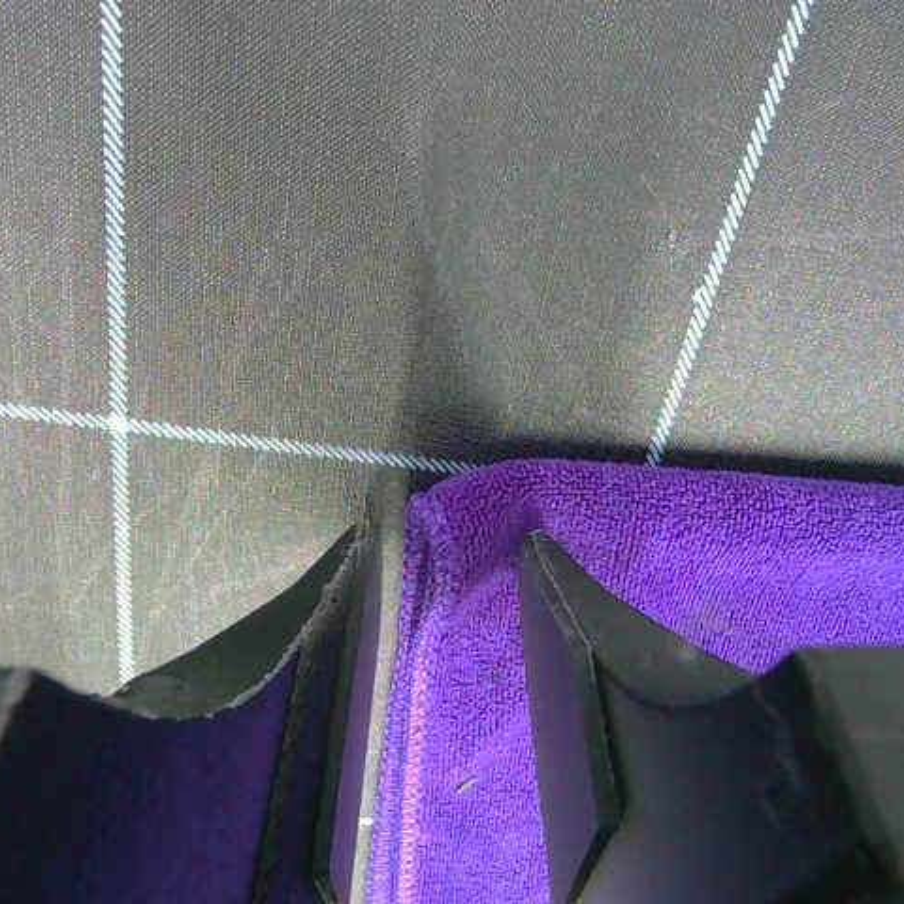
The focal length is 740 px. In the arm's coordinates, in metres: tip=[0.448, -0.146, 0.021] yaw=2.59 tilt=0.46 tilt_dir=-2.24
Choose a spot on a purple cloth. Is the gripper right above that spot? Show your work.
Purple cloth: at (758, 565)
Where the gripper would land: (448, 546)
Gap right in the picture: about 0.064 m
Gap up in the picture: about -0.005 m
Picture right, in the arm's axes = (cos(yaw), sin(yaw)) = (cos(2.59), sin(2.59)) = (-0.852, 0.524)
Picture up, in the arm's axes = (-sin(yaw), cos(yaw)) = (-0.524, -0.852)
Move = gap right * picture right + gap up * picture up = 0.064 * (-0.852, 0.524) + (-0.005) * (-0.524, -0.852) = (-0.052, 0.038) m
Target = tip + move = (0.448, -0.146) + (-0.052, 0.038) = (0.396, -0.108) m
Distance to move = sqrt((-0.052)^2 + 0.038^2) = 0.064 m
Lined up (within 0.02 m)? 0.064 >= 0.02, so no
